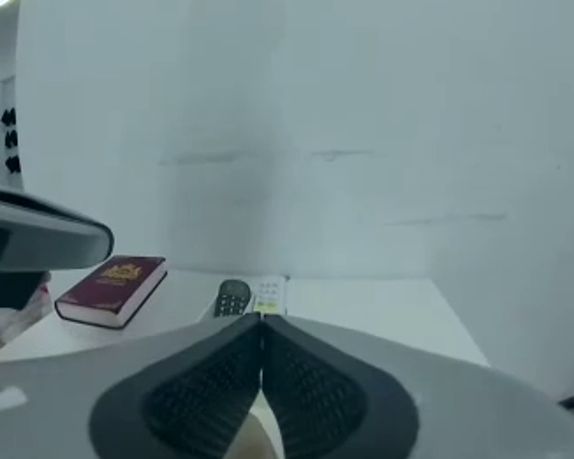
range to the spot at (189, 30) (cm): 45.9
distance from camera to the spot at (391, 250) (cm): 58.1
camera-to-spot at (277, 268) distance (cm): 62.1
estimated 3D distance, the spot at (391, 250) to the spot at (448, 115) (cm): 31.3
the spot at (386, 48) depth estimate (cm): 44.5
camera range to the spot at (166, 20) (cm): 45.1
